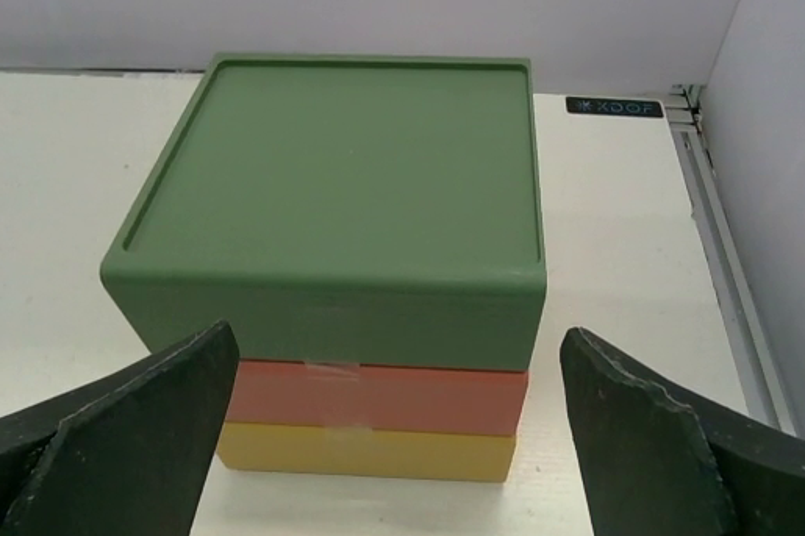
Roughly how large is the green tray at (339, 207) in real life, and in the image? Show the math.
True span ≈ 19.5 cm
Edge pixels: (133, 207), (539, 215)
Span in the image = √((539 − 133)² + (215 − 207)²) = 406 px
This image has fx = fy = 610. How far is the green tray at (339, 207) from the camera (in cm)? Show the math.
Distance from the camera = focal length × true span ÷ span in the image = 610 × 19.5 ÷ 406 = 29.3 cm
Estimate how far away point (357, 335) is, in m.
0.30
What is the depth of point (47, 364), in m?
0.50
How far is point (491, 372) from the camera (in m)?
0.32
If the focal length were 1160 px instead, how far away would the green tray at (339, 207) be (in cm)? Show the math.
Distance from the camera = focal length × true span ÷ span in the image = 1160 × 19.5 ÷ 406 = 55.7 cm
